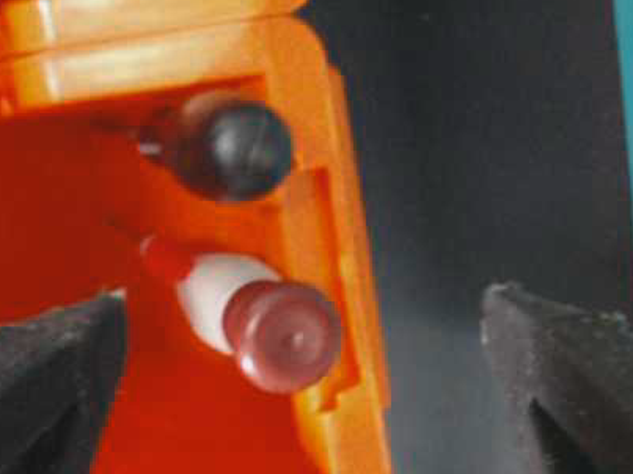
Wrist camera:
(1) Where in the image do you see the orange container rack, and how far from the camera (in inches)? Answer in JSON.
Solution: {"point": [344, 427], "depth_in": 8}
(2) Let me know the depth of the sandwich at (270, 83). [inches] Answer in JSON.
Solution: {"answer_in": null}
